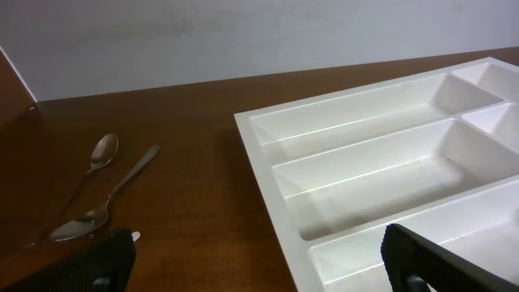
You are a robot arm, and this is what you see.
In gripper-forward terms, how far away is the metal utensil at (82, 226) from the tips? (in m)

It's 0.149 meters.

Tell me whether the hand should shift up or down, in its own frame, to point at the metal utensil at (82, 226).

The gripper should go down.

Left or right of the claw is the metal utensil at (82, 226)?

Left.

